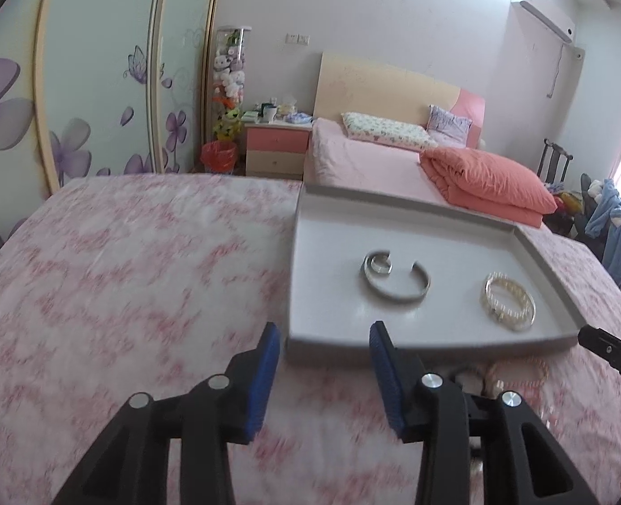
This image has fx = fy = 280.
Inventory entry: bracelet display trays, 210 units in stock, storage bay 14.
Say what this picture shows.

A bedroom seen from behind black gripper fingers, with a shallow tray of bracelet-like and ring-like items on a pink and white patterned surface.

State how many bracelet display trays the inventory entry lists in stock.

210 units

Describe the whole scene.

In the foreground, black gripper jaws with blue tips face a grey and white tray holding silver and pale beaded ring-shaped items, set on a surface with a mottled pink and white pattern. Behind it is a bed with pink bedding and pillows, next to a small pink and cream bedside cabinet. Wardrobe doors with purple flowers and butterflies stand on the left, and an air conditioner hangs high on the right.

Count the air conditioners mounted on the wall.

One

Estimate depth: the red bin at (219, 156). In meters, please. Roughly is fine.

About 1.73 metres from the camera.

